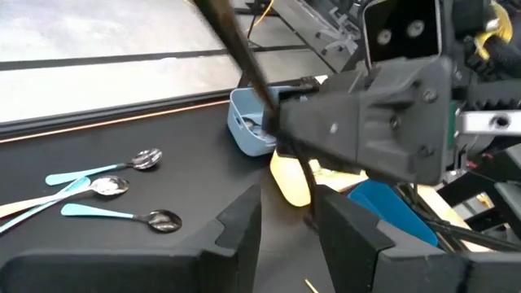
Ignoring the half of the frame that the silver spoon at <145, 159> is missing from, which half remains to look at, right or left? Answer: left
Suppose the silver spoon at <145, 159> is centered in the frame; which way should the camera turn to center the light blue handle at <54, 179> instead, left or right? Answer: left
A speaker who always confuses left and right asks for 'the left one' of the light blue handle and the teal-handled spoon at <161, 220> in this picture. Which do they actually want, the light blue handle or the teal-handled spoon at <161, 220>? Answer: the teal-handled spoon
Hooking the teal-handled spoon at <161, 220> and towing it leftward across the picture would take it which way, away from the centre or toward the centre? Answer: away from the centre
